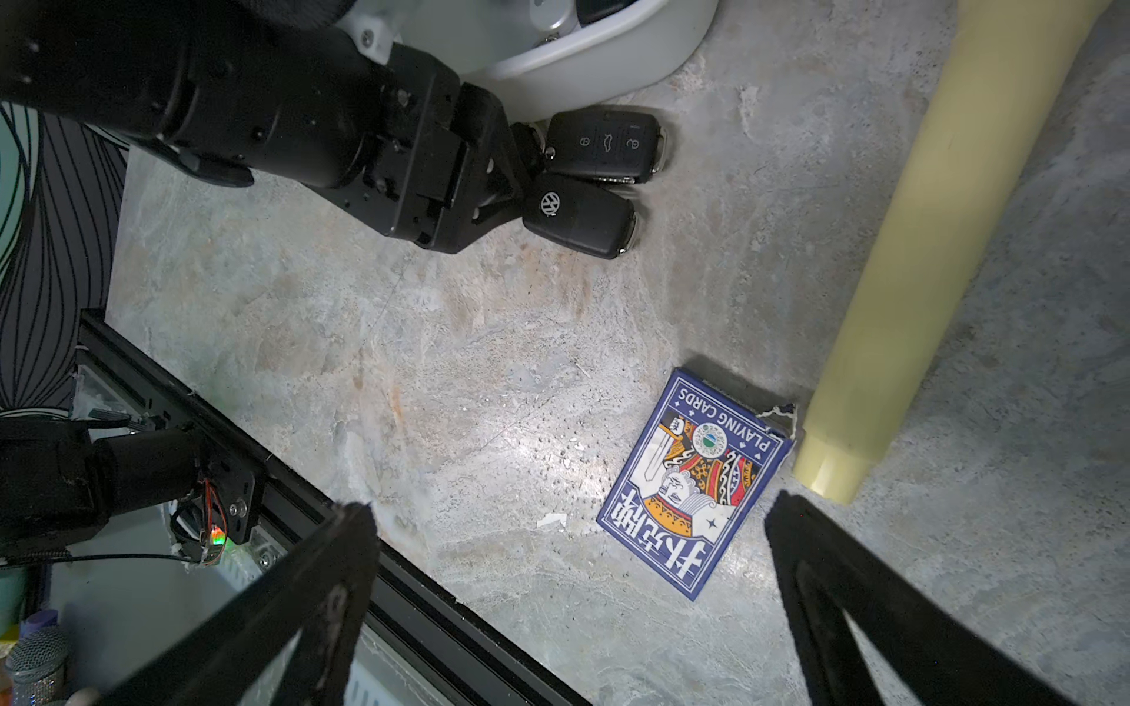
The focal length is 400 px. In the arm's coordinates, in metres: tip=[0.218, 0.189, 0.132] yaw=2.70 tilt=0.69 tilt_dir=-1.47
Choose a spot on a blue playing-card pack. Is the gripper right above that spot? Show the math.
Blue playing-card pack: pixel (708, 454)
Where the gripper would land: (660, 486)
Offset right in the image: about 0.024 m
Offset up in the image: about 0.016 m
Image right, in the arm's axes = (cos(yaw), sin(yaw)) = (cos(2.70), sin(2.70)) = (-0.904, 0.427)
Image up, in the arm's axes = (-sin(yaw), cos(yaw)) = (-0.427, -0.904)
Move = offset right * image right + offset up * image up = 0.024 * (-0.904, 0.427) + 0.016 * (-0.427, -0.904) = (-0.029, -0.004) m
Target = tip + move = (0.218, 0.189) + (-0.029, -0.004) = (0.189, 0.185) m
Distance to move = sqrt((-0.029)^2 + (-0.004)^2) = 0.029 m
Lined up (within 0.02 m)? 0.029 >= 0.02, so no
